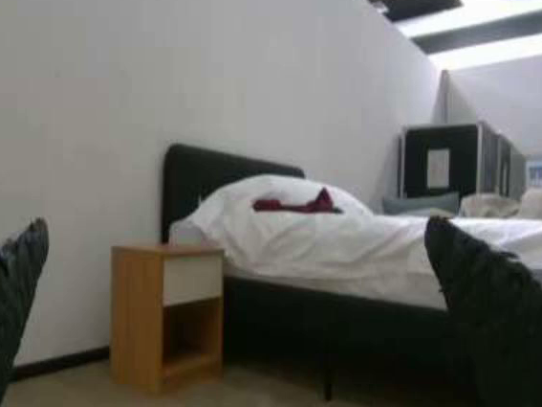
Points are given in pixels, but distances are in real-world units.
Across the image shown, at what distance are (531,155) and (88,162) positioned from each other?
494.0 cm

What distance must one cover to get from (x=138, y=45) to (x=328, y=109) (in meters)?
1.977

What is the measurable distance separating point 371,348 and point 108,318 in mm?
1219

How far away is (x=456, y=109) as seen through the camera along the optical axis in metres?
6.243

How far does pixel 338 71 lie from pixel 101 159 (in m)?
2.452

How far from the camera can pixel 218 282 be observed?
2093 millimetres

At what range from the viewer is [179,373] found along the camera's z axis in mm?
1886

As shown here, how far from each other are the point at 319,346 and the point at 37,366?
1.213m

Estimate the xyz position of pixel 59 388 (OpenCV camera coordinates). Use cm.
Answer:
(-85.7, 56.4, 176.6)

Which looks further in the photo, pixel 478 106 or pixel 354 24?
pixel 478 106

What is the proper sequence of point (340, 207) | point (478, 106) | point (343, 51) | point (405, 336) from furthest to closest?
point (478, 106), point (343, 51), point (340, 207), point (405, 336)

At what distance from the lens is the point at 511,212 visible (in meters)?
1.895

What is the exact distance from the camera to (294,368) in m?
2.269

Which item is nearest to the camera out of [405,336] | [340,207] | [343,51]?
[405,336]

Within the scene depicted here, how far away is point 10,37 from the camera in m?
1.807

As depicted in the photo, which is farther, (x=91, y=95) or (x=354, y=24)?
(x=354, y=24)

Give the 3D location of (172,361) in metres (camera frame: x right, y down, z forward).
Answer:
(-0.416, 0.501, 1.907)

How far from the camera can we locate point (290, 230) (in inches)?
81.12

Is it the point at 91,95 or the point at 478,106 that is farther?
the point at 478,106

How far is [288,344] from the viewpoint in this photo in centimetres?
205.6

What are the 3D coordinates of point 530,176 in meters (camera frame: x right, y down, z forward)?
(2.421, -0.175, 4.844)

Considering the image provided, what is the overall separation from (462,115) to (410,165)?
1505 mm

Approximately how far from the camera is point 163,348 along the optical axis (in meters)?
1.923
